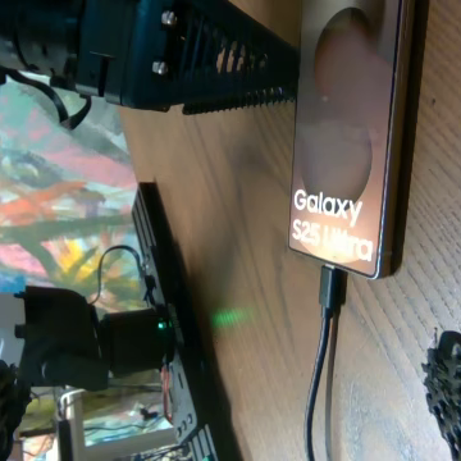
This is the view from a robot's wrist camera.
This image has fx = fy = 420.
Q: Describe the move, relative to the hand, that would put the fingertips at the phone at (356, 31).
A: Right by 0.07 m, then up by 0.07 m, then forward by 0.15 m.
